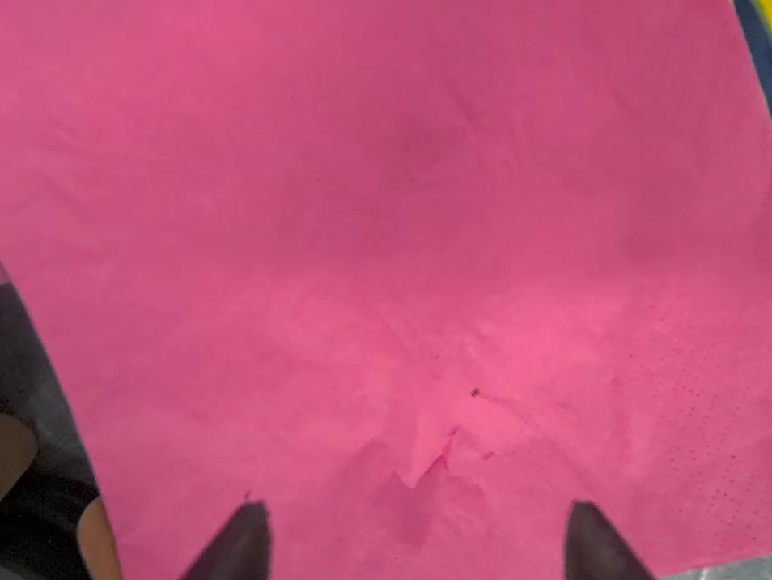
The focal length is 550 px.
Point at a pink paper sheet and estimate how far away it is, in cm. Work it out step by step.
Pixel: (334, 94)
Endpoints: (49, 350), (757, 87)
Size in pixels = √((757 − 49)² + (350 − 87)²) = 755 px
True size ≈ 18.9 cm
Distance = focal length × true size / size in pixels = 550 × 18.9 / 755 = 13.8 cm
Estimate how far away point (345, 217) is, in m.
0.14
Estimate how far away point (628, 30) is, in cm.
12.6
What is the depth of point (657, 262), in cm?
13.0
